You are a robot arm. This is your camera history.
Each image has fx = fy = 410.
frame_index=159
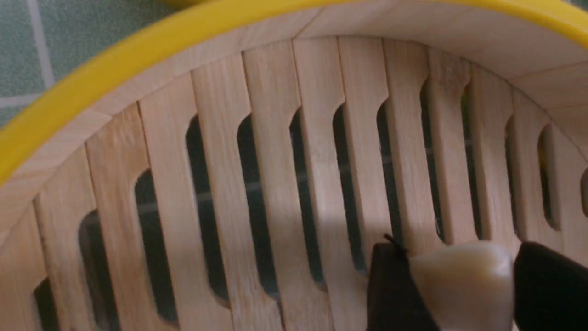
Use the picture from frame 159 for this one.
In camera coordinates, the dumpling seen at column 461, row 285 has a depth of 10.5 centimeters.
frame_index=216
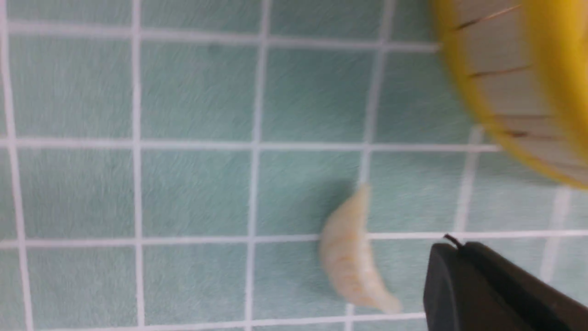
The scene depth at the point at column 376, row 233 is 18.9 centimeters.
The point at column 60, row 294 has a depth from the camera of 17.6 centimeters.
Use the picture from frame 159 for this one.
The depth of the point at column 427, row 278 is 10.7 centimeters.
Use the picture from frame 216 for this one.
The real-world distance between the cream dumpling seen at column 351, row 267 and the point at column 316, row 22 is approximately 10.7 centimeters.
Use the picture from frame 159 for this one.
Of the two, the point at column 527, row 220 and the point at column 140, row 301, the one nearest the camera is the point at column 140, row 301.
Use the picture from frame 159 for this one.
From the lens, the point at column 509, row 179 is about 13.0 centimeters away.
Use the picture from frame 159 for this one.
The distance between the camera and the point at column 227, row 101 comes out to 11.1 centimeters.
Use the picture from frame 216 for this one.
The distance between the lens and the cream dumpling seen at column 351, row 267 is 19.0 centimeters.
